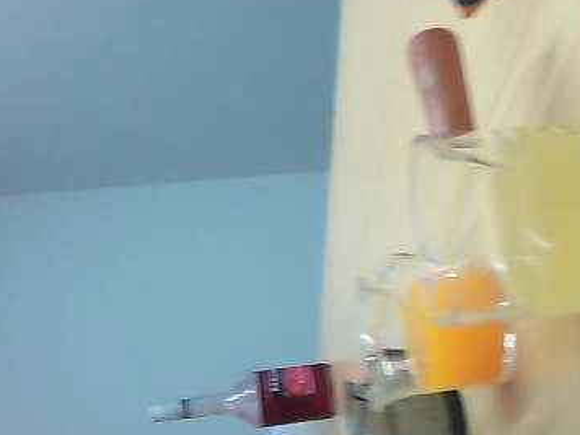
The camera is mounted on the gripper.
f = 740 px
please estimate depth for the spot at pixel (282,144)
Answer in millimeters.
2730 mm.
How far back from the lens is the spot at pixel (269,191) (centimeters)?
293.0 cm.
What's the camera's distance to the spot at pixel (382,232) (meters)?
0.615 m.
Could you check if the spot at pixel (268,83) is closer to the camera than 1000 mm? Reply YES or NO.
NO.
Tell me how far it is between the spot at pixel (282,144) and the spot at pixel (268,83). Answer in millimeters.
345 mm.
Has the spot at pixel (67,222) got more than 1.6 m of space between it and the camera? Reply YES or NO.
YES.
